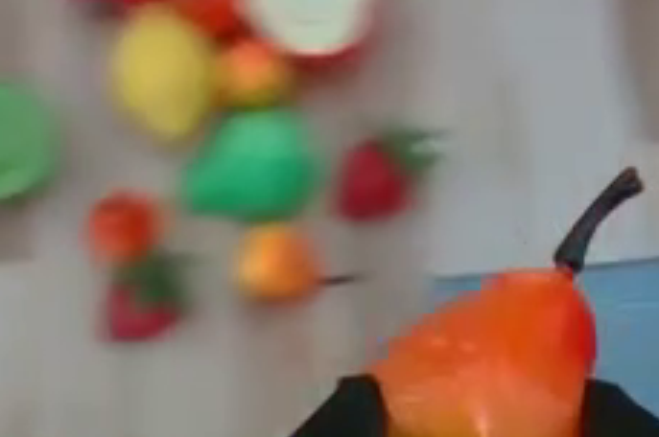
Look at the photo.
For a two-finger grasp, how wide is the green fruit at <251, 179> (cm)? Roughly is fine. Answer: 5
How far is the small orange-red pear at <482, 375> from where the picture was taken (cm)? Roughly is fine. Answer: 10
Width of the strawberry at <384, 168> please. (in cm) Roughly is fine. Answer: 3
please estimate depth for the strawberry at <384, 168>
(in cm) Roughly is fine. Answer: 38
